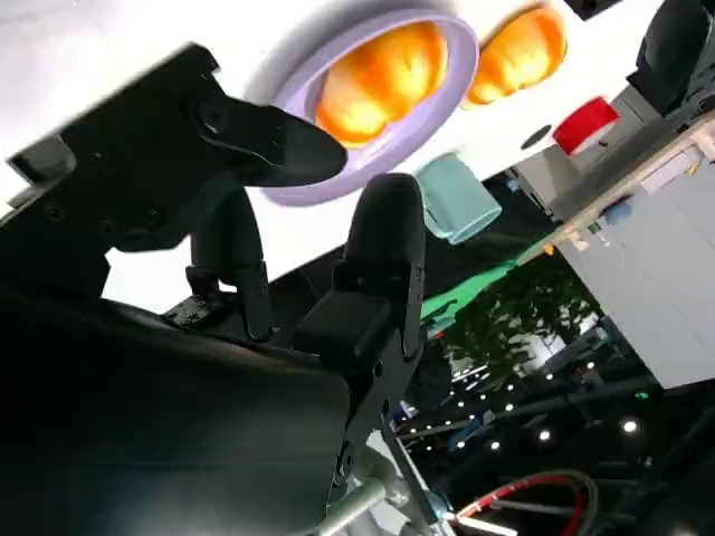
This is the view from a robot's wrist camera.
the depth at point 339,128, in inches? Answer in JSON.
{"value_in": 12.2}
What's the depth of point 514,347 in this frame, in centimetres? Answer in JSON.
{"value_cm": 421.1}
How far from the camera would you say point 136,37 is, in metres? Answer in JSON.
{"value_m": 0.193}
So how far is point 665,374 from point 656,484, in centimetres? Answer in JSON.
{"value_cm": 130.6}
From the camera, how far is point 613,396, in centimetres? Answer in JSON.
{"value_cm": 409.3}
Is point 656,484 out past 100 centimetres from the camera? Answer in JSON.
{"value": true}
